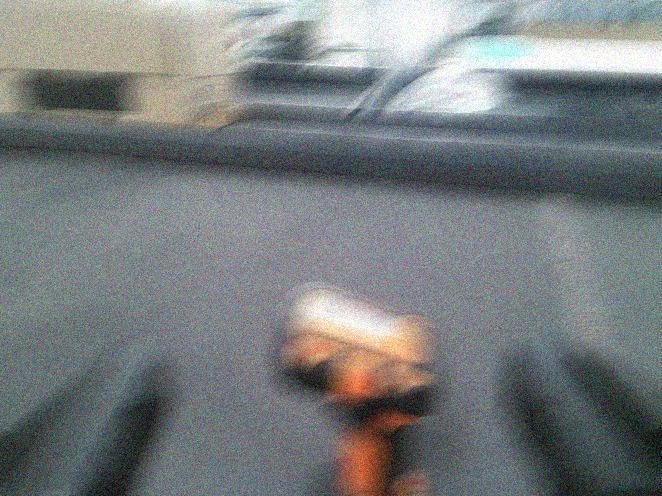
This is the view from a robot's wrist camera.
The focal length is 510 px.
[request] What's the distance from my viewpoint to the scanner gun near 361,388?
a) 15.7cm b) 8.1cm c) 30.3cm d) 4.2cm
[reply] c
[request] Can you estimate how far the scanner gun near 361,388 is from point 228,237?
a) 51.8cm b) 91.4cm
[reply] a
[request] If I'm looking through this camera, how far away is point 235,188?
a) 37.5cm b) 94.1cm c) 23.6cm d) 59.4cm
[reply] b
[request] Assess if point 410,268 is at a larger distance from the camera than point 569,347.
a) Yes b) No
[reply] a
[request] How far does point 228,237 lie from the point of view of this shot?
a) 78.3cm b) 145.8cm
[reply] a
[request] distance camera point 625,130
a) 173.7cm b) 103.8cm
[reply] b
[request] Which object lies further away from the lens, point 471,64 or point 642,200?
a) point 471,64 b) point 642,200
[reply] a
